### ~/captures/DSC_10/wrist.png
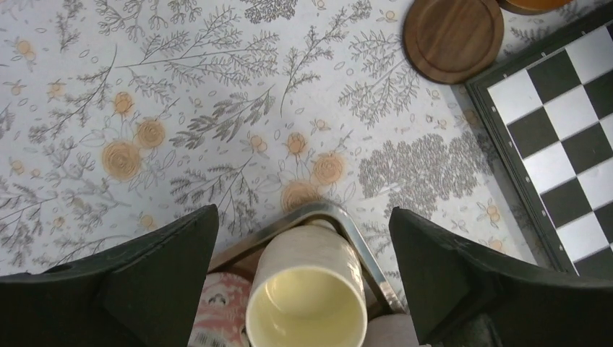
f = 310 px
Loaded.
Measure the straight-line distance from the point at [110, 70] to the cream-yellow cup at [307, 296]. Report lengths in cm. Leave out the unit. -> 29.0
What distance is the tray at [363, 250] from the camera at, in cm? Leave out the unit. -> 30.2
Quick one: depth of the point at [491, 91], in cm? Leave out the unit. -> 26.9
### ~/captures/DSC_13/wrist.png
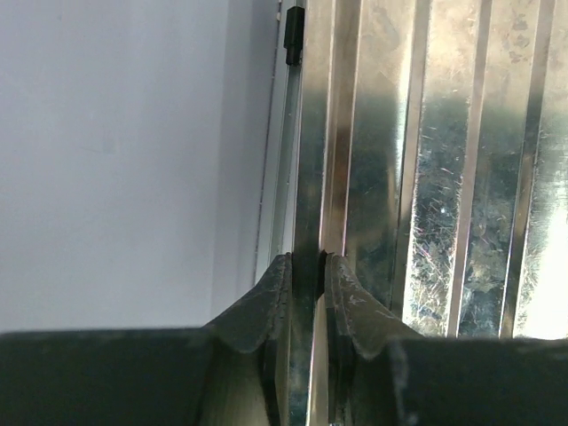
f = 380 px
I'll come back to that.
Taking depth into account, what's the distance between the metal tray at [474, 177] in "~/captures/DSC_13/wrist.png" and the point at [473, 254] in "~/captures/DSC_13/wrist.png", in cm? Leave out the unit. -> 3.4
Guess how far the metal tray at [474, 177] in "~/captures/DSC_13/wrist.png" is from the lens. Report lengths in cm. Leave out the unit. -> 16.1
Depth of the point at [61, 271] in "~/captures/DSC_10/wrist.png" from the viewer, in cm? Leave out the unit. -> 7.1
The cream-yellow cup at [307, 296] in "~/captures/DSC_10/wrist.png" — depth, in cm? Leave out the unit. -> 29.9
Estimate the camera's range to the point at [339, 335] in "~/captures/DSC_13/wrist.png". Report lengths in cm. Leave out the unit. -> 7.2
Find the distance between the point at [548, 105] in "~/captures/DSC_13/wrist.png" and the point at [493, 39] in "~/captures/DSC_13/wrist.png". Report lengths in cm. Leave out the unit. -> 3.7
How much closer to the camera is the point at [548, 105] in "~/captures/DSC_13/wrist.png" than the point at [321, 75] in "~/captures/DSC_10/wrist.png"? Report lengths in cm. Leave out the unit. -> 13.6
